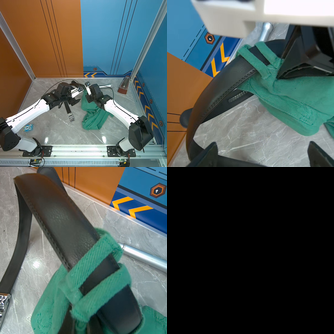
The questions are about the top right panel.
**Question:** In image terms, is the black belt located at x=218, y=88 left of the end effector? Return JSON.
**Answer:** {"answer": true}

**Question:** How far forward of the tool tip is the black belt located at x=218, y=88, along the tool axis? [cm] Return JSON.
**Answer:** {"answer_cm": 5.5}

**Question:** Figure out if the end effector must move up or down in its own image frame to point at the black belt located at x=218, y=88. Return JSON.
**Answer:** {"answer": "up"}

